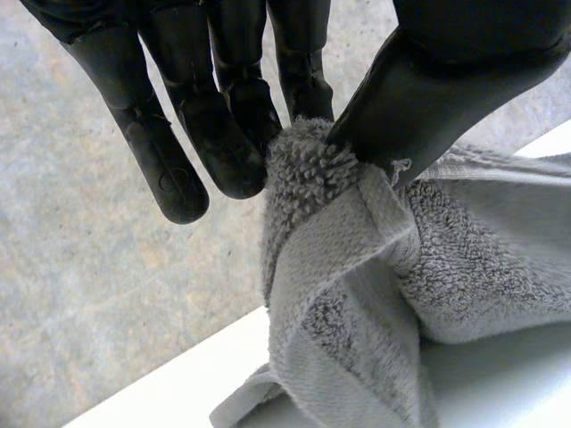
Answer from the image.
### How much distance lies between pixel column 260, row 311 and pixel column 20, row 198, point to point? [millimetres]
365 millimetres

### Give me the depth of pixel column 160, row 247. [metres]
0.51 metres

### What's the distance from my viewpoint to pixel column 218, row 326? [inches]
21 inches

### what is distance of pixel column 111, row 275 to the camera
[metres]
0.49 metres

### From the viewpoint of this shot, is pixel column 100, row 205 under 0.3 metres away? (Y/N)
N

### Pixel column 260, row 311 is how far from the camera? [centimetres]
54 centimetres

